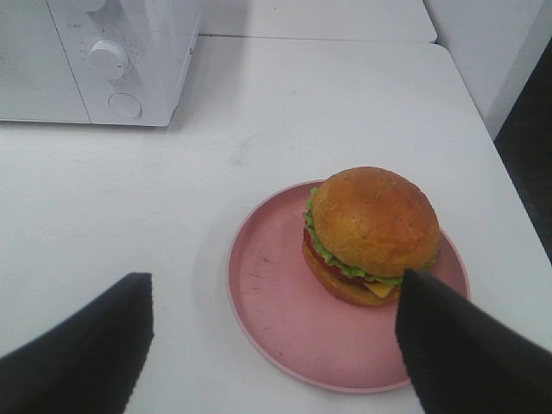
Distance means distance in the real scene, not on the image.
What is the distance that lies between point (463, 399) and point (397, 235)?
0.238m

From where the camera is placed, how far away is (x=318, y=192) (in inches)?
14.35

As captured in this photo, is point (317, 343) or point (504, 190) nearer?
point (317, 343)

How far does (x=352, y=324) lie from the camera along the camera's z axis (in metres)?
0.368

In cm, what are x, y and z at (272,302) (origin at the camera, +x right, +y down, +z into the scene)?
(-0.4, 9.9, 37.9)

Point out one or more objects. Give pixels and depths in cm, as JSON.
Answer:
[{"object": "burger", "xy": [373, 234], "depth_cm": 31.8}]

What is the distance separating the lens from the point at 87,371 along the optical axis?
81 mm

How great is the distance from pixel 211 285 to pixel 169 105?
0.753 feet

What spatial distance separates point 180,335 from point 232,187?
17.2 cm

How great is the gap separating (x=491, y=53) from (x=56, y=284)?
56.9 cm

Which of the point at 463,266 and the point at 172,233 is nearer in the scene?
the point at 463,266

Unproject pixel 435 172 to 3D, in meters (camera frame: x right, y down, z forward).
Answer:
(0.184, -0.021, 0.501)

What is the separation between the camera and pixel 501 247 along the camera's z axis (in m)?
0.431

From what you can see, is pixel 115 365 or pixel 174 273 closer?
pixel 115 365

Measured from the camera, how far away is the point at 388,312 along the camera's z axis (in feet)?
1.233

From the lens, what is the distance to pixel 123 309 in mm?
97

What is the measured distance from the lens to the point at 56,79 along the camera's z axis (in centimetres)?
47.5

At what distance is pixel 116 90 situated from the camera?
480 millimetres
